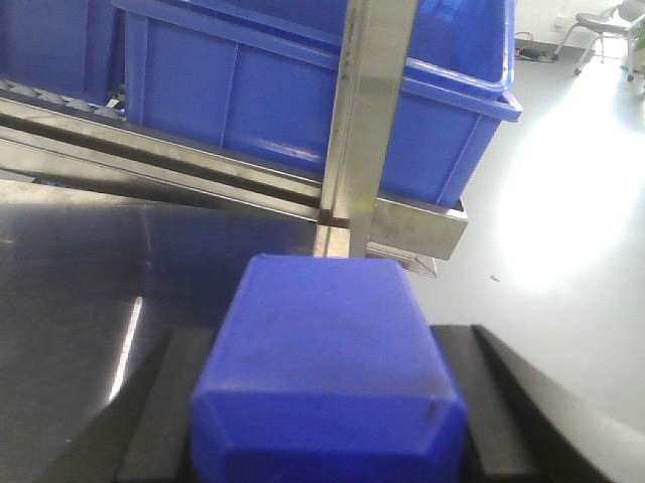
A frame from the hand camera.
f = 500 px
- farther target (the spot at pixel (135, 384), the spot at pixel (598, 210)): the spot at pixel (598, 210)
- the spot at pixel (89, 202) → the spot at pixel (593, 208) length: 2.27 m
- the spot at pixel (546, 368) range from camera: 1.43 m
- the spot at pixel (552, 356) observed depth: 1.47 m
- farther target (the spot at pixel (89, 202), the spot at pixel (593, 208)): the spot at pixel (593, 208)
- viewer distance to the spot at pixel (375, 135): 0.53 m
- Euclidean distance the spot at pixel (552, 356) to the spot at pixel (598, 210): 1.07 m
